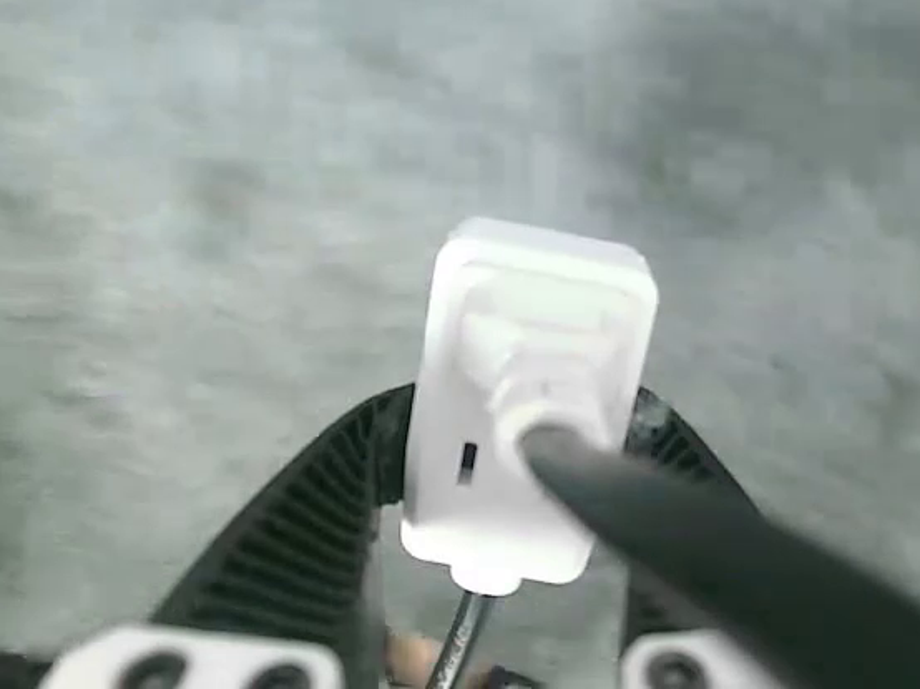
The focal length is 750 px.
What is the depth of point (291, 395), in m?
0.204
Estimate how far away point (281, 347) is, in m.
0.198
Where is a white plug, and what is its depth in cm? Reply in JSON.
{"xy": [540, 314], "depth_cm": 10.2}
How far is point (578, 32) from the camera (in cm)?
16.3
